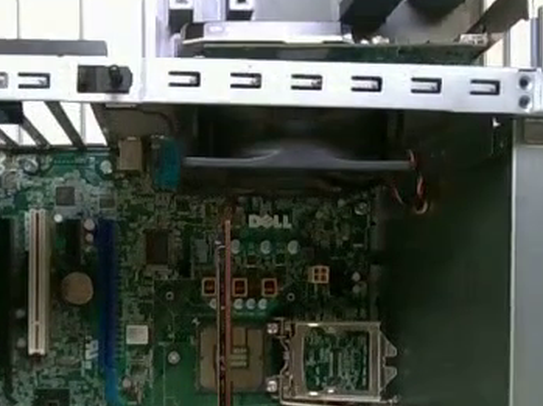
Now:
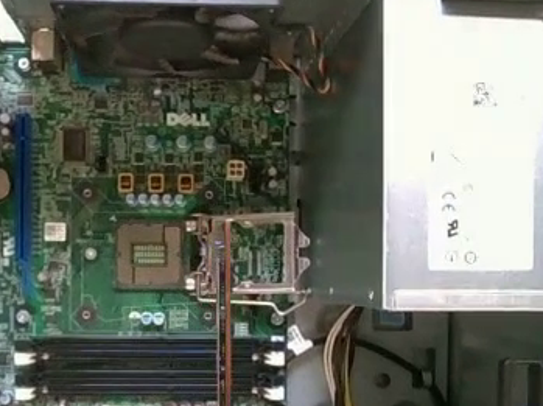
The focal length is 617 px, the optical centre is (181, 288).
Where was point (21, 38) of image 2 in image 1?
[104, 142]
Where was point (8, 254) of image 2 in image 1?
[90, 357]
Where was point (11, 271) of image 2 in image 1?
[93, 374]
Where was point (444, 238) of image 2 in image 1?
out of view
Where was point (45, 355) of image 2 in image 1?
out of view
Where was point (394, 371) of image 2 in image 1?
out of view
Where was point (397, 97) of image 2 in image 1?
[525, 258]
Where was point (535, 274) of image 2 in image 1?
out of view
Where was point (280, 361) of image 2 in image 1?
out of view
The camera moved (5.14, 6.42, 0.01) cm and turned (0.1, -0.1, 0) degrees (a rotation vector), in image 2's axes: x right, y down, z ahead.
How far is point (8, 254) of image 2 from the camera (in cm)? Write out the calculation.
Match in image 1: (90, 357)
Lens distortion: small
With the camera's turn undone = (90, 357) rotated by (-0.1, 0.1, 0) degrees = (91, 358)
Disparity in y = 358 - 254 = 104 px
Pixels from centre = 358 - 288 = 70 px
Depth = (focal length * move down - pixels from centre * move ahead) / disparity = (617 * 6.42 - 70 * 0.01) / 104 = (3961.14 - 0.7) / 104 = 3960.44 / 104 = 38.1 cm
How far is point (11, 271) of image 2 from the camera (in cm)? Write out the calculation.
Match in image 1: (93, 374)
Lens distortion: small
With the camera's turn undone = (93, 374) rotated by (-0.1, 0.1, 0) degrees = (94, 375)
Disparity in y = 375 - 271 = 104 px
Pixels from centre = 375 - 288 = 87 px
Depth = (focal length * move down - pixels from centre * move ahead) / disparity = (617 * 6.42 - 87 * 0.01) / 104 = (3961.14 - 0.87) / 104 = 3960.27 / 104 = 38.1 cm
